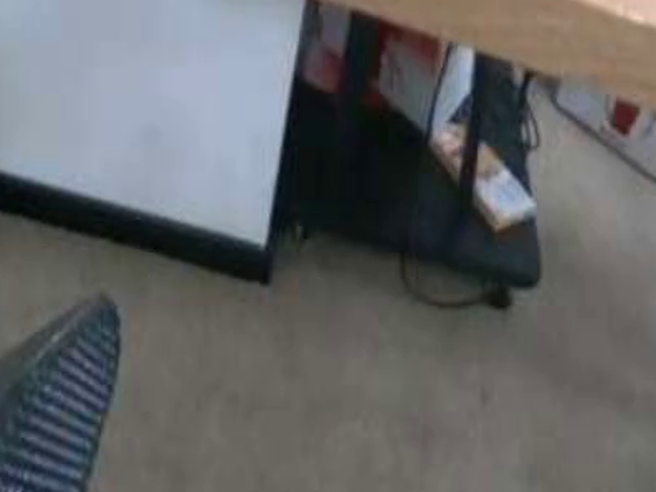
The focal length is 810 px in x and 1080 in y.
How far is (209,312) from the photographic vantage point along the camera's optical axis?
1115 mm

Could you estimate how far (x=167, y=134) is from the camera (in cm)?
106.2

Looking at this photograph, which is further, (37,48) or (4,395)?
(37,48)

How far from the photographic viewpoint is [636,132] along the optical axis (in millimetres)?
1567

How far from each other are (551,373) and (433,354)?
0.19 meters

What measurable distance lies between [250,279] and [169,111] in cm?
22.6

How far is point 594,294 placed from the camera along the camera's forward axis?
133.3 cm

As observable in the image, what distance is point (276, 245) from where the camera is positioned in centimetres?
122.4

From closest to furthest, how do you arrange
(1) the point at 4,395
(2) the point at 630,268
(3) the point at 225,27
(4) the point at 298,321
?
(1) the point at 4,395, (3) the point at 225,27, (4) the point at 298,321, (2) the point at 630,268

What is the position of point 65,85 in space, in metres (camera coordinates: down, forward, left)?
(-0.153, 1.035, 0.330)

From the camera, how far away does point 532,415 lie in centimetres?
114.0

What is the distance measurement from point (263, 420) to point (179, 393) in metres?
0.11

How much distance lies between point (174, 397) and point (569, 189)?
0.83 meters

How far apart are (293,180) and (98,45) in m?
0.33

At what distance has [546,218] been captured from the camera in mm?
1430

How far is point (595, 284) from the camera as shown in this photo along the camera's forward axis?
1347 mm

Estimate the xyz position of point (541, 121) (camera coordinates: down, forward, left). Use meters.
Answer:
(-0.190, 1.614, -0.440)

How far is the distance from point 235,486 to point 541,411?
0.46 m

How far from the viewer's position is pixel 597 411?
1.18m

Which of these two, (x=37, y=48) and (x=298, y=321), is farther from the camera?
(x=298, y=321)

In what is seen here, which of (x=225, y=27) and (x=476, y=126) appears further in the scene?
(x=476, y=126)

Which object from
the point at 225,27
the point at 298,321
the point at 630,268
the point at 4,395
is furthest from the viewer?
the point at 630,268

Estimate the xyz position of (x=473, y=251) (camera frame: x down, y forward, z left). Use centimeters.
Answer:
(0.8, 121.0, -22.4)
